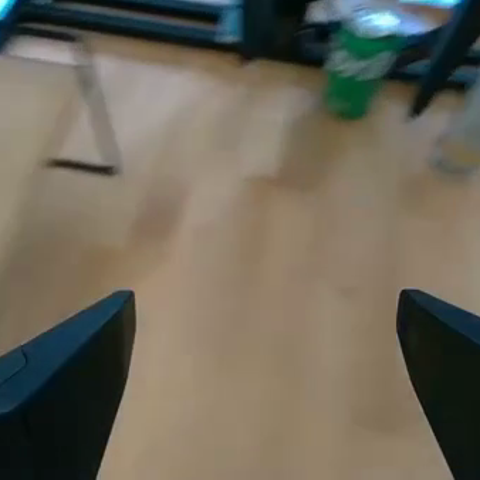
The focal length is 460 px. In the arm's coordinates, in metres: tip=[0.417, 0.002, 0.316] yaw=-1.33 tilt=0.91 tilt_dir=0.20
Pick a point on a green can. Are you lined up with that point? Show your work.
Green can: at (367, 41)
Going straight down, the gripper lands at: (216, 455)
Gap right in the image ≈ 0.150 m
Gap up in the image ≈ 0.367 m
Image right, in the arm's axes = (cos(yaw), sin(yaw)) = (cos(-1.33), sin(-1.33)) = (0.238, -0.971)
Image up, in the arm's axes = (-sin(yaw), cos(yaw)) = (0.971, 0.238)
Move = gap right · image right + gap up · image up = 0.150 · (0.238, -0.971) + 0.367 · (0.971, 0.238) = (0.392, -0.058) m
Goal = tip + move = (0.417, 0.002) + (0.392, -0.058) = (0.809, -0.056) m
Distance to move = √(0.392² + (-0.058)²) = 0.396 m
Lined up (within 0.02 m)? 0.396 ≥ 0.02, so no
